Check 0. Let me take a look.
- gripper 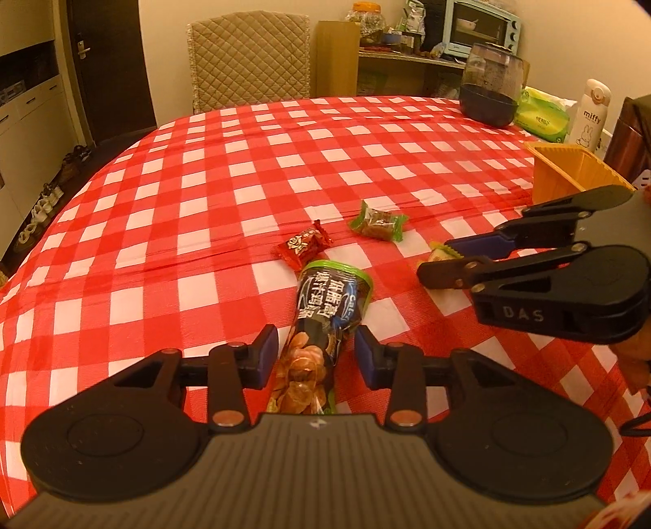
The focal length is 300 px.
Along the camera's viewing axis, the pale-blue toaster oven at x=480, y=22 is thirty-four inches out.
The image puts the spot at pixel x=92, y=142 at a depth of eighty-six inches.
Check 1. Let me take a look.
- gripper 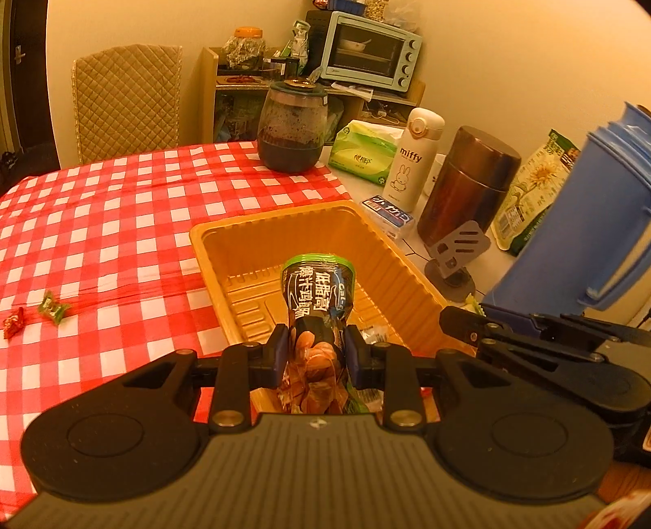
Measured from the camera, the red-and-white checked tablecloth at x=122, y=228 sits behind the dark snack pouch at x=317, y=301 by eight inches.
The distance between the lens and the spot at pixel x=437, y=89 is forty-two inches.
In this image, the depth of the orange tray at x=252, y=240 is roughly thirteen inches.
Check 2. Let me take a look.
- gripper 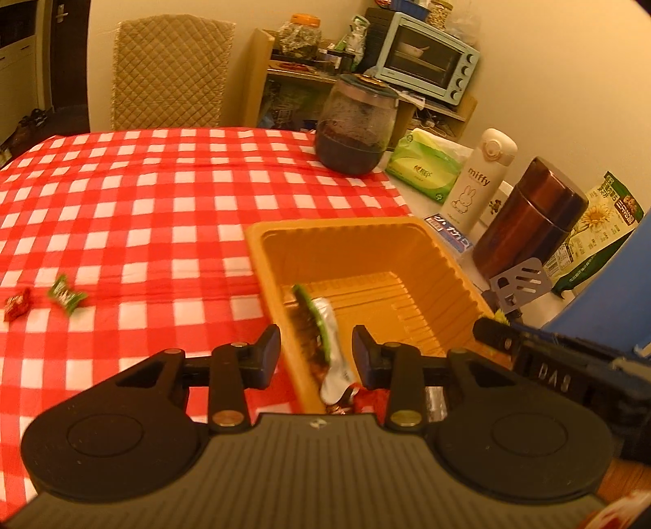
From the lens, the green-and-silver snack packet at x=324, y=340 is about ten inches away.
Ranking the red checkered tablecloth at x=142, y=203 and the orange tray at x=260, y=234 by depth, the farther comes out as the red checkered tablecloth.
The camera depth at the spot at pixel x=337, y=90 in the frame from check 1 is forty-one inches.
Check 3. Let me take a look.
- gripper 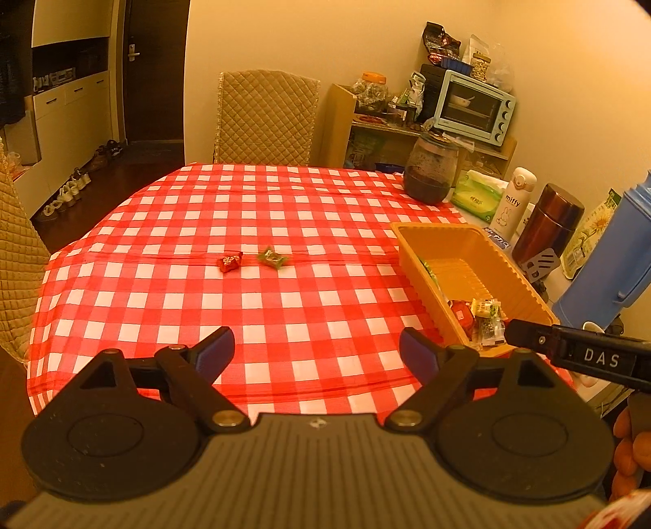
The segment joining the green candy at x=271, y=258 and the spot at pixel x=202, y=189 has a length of eleven inches.
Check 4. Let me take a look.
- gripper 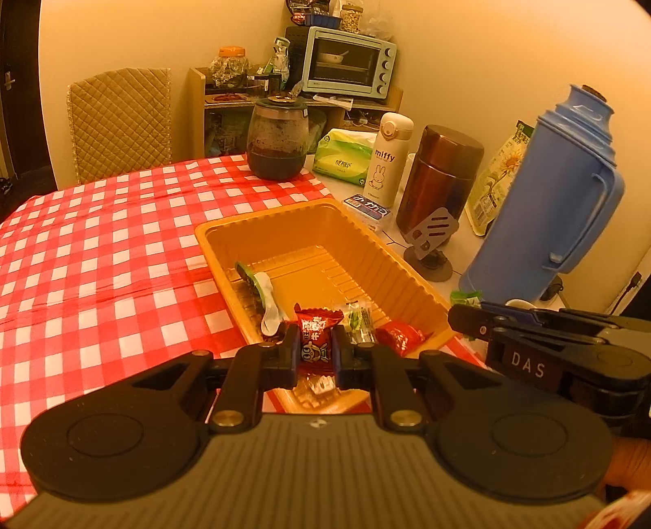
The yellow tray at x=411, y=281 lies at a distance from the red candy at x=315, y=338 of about nine inches.
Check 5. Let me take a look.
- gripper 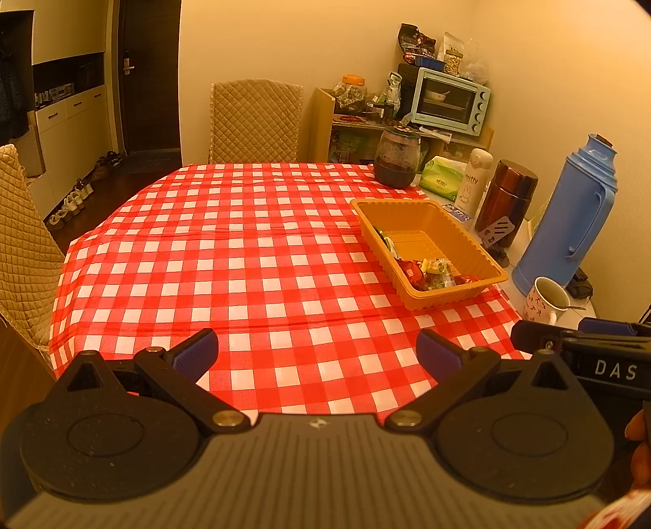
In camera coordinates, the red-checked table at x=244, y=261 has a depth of twenty inches.
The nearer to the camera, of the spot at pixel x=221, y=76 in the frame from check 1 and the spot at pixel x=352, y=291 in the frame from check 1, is the spot at pixel x=352, y=291 in the frame from check 1.
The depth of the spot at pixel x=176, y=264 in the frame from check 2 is eleven inches.
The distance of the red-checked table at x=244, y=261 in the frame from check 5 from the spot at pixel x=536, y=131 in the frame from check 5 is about fifty-three inches.
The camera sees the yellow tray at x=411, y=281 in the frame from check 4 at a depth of fourteen inches.
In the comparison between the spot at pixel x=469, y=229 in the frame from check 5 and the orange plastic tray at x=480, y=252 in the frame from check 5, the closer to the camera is the orange plastic tray at x=480, y=252 in the frame from check 5.
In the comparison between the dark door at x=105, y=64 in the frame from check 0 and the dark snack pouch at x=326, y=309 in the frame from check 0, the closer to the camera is the dark snack pouch.
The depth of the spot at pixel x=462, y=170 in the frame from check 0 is thirteen inches.
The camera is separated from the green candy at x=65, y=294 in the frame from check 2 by eight inches.
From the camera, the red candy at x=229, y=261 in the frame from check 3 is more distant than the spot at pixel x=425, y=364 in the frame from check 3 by thirteen inches.
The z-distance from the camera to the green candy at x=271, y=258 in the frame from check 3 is eighteen inches.
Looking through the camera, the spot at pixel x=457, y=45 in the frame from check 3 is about forty-seven inches away.
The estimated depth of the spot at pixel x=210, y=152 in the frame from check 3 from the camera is fifty-seven inches.
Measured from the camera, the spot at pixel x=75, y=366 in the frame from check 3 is ten inches away.
